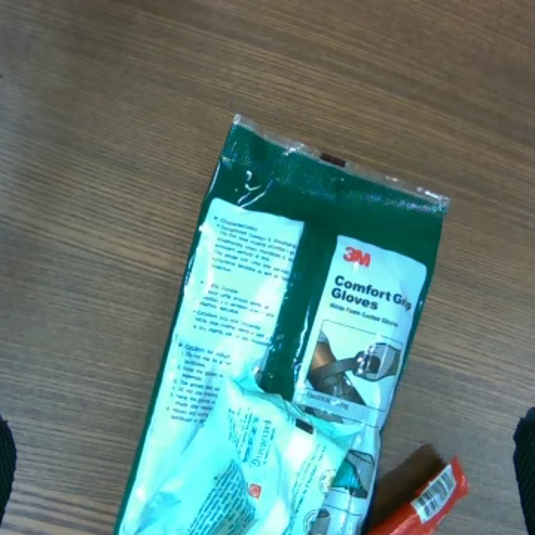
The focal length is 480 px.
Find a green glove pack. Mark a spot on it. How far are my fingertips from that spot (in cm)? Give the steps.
Where the fingertips would meet: at (262, 439), depth ≈ 9.5 cm
Green glove pack: at (308, 321), depth ≈ 25.5 cm
Ahead = object depth - fingertip depth = 25.5 - 9.5 = 16.0 cm
Right of the fingertips ≈ 2.3 cm
Down from the fingertips ≈ -0.6 cm
Distance = √(ahead² + right² + down²) = √(16.0² + 2.3² + (-0.6)²) = 16.2 cm
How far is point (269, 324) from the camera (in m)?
0.25
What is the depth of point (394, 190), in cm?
27.7
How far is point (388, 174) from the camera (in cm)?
28.3
